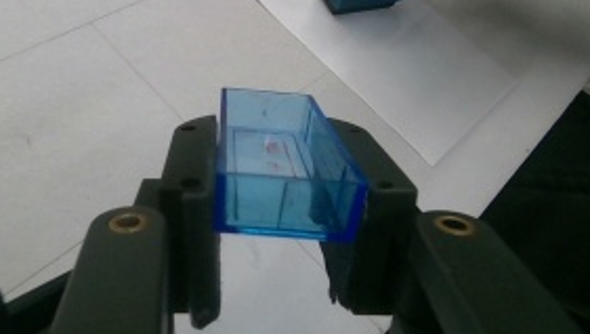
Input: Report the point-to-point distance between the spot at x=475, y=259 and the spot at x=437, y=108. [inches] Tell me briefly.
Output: roughly 8.4 inches
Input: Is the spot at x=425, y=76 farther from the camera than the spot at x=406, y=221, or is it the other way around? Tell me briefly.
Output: Probably the spot at x=425, y=76.
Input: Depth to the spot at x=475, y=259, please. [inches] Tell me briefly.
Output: I'd say 2.9 inches.
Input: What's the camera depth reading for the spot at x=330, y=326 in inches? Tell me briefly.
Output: The camera is 7.3 inches from the spot at x=330, y=326.
